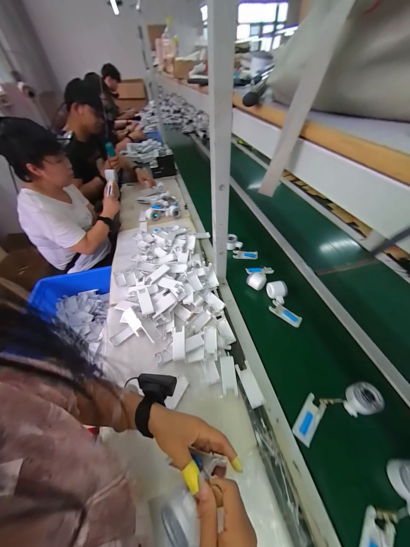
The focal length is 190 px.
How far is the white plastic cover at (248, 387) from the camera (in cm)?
52.0
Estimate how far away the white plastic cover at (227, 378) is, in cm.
52.8
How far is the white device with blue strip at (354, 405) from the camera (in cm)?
46.9
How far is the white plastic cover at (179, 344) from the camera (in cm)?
58.8
